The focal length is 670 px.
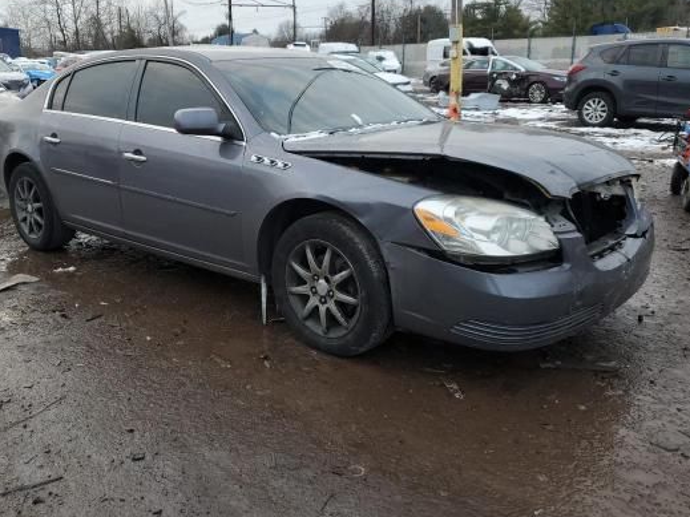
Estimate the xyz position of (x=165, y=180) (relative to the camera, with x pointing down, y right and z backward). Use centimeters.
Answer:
(-48, -110, -407)

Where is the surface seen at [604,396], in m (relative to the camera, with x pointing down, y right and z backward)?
(0.63, 1.19, -3.17)

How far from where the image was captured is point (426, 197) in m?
3.07

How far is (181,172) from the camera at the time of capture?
13.1 ft

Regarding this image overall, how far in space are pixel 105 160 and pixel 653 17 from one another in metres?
61.4

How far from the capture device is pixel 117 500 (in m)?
2.43

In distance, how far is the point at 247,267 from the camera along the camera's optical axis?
3834 mm

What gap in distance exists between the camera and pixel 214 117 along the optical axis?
3691 mm

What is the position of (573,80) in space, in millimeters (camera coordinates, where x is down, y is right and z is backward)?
(-3542, 4535, -13514)

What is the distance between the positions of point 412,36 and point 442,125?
6632 centimetres

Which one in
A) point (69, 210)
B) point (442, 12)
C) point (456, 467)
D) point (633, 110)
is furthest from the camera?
point (442, 12)

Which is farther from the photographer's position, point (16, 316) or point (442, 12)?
point (442, 12)

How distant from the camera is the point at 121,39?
2264 inches

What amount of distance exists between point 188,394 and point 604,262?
206 centimetres

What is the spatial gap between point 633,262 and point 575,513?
4.80ft

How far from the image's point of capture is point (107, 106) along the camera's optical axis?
15.0ft

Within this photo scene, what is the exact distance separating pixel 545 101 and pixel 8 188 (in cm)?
1743

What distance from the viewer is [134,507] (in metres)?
2.40

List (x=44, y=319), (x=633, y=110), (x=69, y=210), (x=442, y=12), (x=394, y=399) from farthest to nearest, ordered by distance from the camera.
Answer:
1. (x=442, y=12)
2. (x=633, y=110)
3. (x=69, y=210)
4. (x=44, y=319)
5. (x=394, y=399)

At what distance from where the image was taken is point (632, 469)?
2.64m

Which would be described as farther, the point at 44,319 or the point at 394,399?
the point at 44,319

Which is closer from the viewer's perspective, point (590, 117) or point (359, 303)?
point (359, 303)

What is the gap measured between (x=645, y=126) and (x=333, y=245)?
40.6ft
